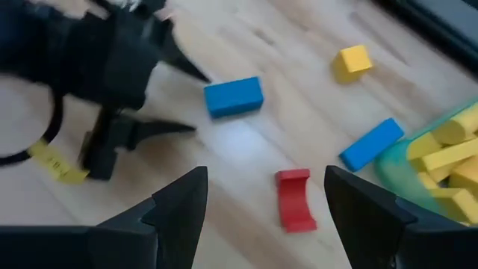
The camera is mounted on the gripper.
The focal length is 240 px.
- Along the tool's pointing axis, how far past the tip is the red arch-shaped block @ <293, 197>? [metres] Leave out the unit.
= 0.12
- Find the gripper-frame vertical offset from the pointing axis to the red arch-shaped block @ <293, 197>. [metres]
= down: 0.10
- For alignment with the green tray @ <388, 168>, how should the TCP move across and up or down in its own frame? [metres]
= right: 0.15 / down: 0.07
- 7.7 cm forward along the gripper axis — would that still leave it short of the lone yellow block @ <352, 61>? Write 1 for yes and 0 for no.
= 1
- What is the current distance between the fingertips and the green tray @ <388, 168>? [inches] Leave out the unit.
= 8
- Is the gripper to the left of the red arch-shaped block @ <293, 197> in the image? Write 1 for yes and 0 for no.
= 1
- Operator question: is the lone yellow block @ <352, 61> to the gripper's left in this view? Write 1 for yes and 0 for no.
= 0
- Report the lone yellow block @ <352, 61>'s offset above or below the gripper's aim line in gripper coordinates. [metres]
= up: 0.04
